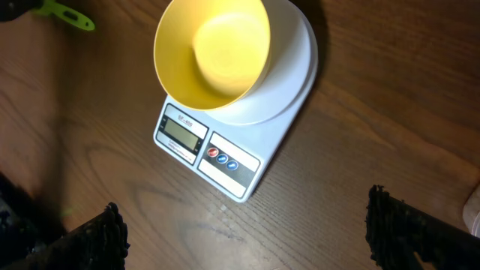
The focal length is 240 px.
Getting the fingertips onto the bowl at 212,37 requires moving 1 in to the left, 2 in up and 8 in forward.
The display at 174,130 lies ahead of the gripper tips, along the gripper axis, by 8 in.
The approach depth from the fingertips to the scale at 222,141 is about 7 in.
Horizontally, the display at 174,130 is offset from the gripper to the left.
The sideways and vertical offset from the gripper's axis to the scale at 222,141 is 1 in to the left and 2 in down.
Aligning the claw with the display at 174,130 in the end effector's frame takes 3 in to the left and 2 in down.
